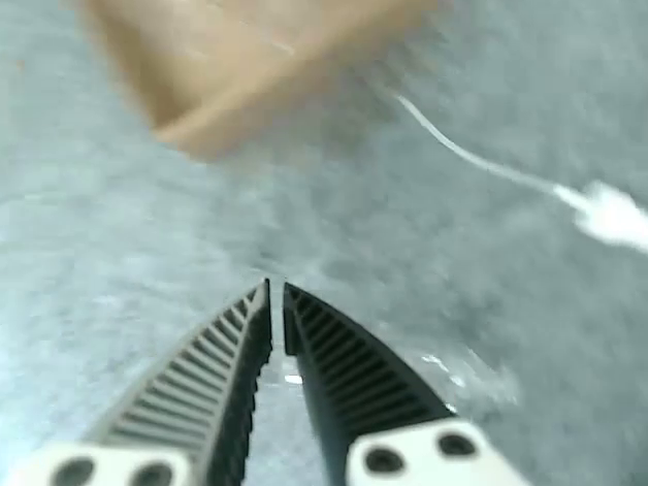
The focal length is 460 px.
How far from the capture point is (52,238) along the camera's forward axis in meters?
0.271

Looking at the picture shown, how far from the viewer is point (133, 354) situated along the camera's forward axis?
0.858 ft

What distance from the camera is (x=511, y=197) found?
0.756ft

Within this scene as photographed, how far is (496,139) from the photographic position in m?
0.229

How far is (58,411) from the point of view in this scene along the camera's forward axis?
269mm

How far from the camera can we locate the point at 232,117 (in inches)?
9.32

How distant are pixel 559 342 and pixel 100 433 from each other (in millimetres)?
218

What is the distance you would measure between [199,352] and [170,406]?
0.054 ft

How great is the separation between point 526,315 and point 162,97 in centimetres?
21.9

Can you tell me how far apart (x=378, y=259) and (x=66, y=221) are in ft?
0.592

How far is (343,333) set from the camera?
11.3 centimetres

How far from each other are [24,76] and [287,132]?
165 millimetres

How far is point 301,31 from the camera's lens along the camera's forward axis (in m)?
0.246

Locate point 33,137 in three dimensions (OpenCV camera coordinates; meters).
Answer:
(-0.170, -0.062, 0.273)

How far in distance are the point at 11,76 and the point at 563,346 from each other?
34.1 centimetres

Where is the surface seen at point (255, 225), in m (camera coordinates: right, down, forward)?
(-0.036, -0.009, 0.246)

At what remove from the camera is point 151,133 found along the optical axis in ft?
0.862

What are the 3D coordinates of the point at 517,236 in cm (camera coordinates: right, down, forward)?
(9.6, -0.3, 23.1)
